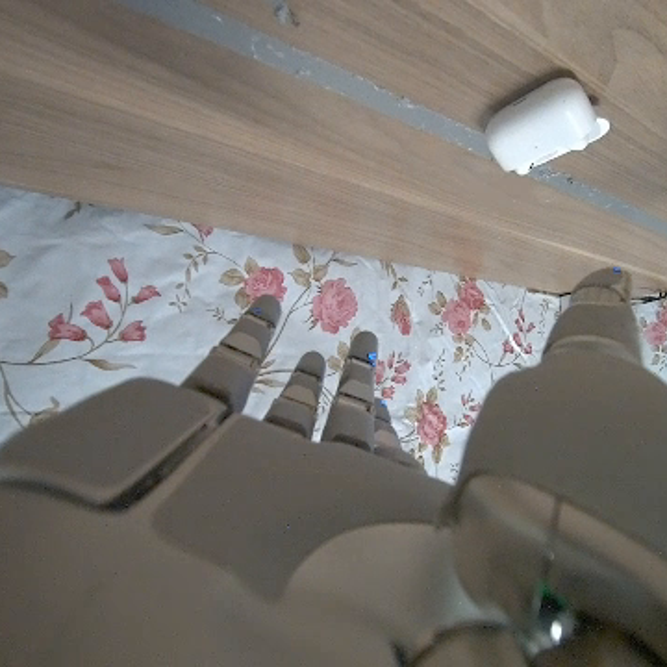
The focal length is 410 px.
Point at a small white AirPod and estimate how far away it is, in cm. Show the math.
Position in the image: (547, 126)
Edges: (524, 95), (559, 154)
Apparent size = √((559 − 524)² + (154 − 95)²) = 69 px
Real size ≈ 3.8 cm
Depth = focal length × real size / apparent size = 410 × 3.8 / 69 = 22.6 cm
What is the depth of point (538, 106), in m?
0.23
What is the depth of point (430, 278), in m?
0.61
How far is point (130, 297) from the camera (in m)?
0.41
